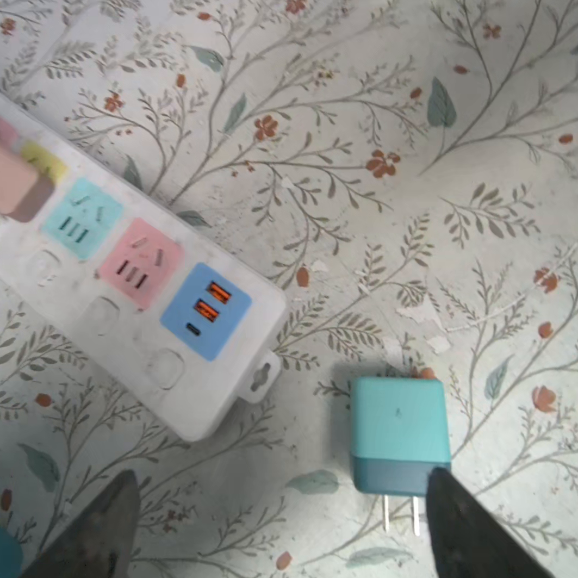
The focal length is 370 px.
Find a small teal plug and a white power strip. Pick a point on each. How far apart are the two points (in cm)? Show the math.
Small teal plug: pixel (399, 435), depth ≈ 15.9 cm
White power strip: pixel (233, 385), depth ≈ 16.8 cm
Offset in the image plane ≈ 7.5 cm
Depth offset = 16.8 - 15.9 = 0.9 cm
Straight-line distance = √(offset in the image plane² + depth offset²) = √(7.5² + 0.9²) = 7.6 cm
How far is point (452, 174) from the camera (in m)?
0.211
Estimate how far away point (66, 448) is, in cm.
19.7
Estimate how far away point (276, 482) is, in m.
0.183
